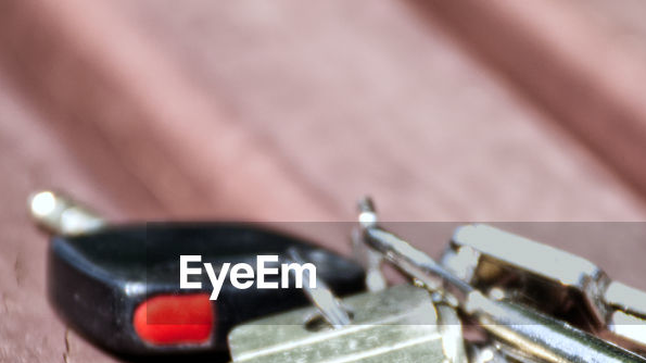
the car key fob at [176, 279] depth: 19 centimeters
